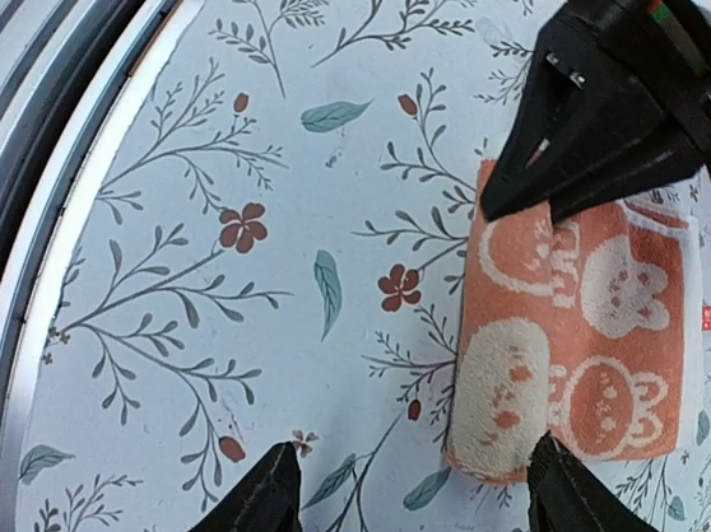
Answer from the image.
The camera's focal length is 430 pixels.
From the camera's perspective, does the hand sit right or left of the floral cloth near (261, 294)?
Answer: Right.
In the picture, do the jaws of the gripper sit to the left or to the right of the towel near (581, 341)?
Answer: Left.
